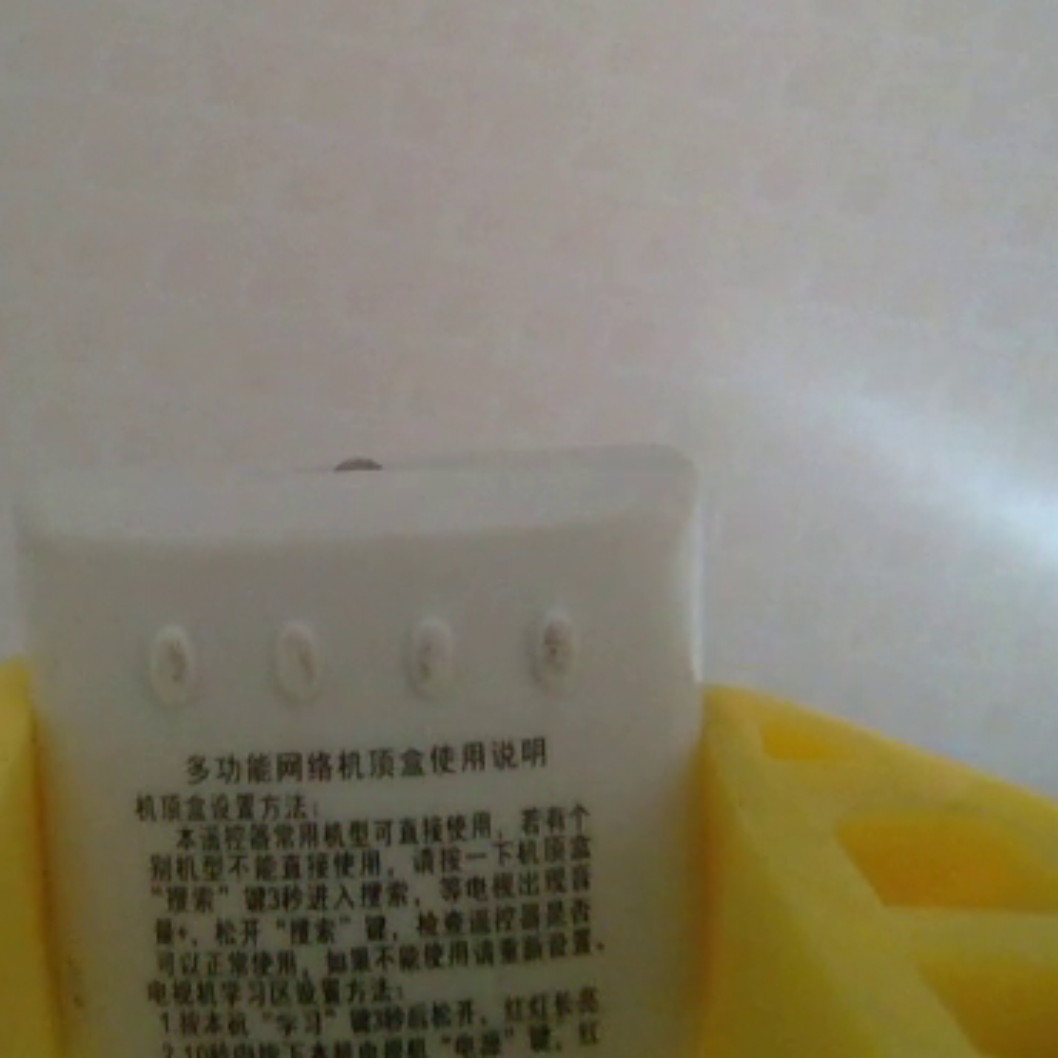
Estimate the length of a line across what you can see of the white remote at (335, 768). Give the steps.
Physical size ≈ 4.3 cm
Endpoints: (47, 773), (691, 763)
Apparent size = √((691 − 47)² + (773 − 763)²) = 644 px
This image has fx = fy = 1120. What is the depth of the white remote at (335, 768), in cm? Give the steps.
Depth = focal length × physical size / apparent size = 1120 × 4.3 / 644 = 7.5 cm
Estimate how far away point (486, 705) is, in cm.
7.2
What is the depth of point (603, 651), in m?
0.074
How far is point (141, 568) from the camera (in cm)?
7.4
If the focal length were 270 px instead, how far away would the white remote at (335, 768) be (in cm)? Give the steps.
Depth = focal length × physical size / apparent size = 270 × 4.3 / 644 = 1.8 cm
